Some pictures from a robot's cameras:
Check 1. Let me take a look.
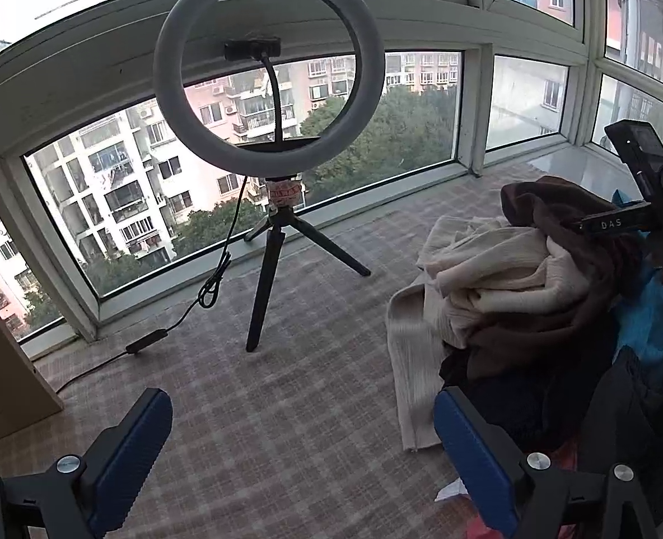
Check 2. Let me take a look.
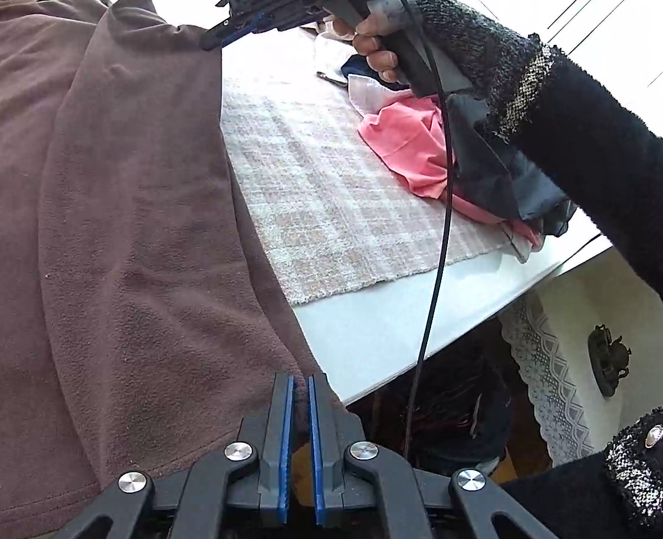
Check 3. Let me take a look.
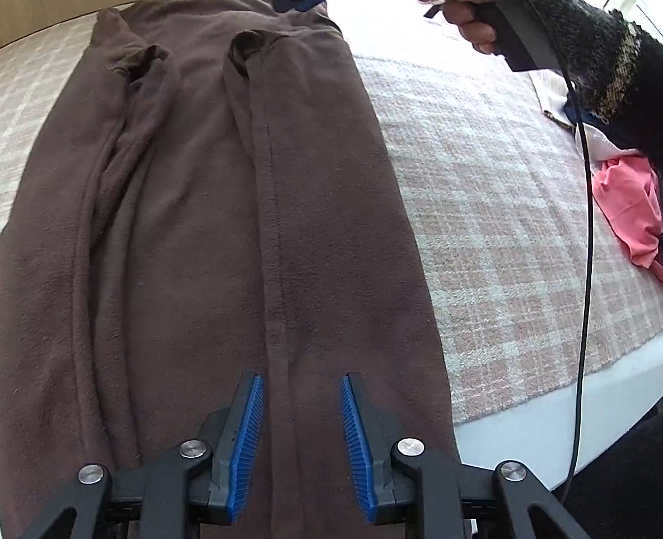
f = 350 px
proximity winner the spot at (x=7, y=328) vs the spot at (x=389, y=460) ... The spot at (x=389, y=460).
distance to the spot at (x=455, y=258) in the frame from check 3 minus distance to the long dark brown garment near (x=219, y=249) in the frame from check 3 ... 0.04 metres.
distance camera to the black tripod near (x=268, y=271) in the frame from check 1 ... 0.42 metres.
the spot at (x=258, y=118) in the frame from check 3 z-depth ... 0.20 metres.
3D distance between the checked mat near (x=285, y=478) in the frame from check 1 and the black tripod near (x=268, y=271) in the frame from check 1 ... 0.24 metres.
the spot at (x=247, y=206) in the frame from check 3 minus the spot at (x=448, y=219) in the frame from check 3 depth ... -0.03 metres.
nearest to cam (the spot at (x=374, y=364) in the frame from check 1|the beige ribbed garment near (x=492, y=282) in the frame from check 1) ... The beige ribbed garment near (x=492, y=282) in the frame from check 1.
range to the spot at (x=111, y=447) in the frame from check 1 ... 0.07 metres.
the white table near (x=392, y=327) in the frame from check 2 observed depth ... 0.24 metres.
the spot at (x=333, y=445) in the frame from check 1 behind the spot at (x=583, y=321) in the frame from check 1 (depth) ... 0.09 metres.
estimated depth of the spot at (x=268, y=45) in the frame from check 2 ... 0.40 metres.
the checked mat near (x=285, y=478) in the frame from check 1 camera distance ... 0.30 metres.
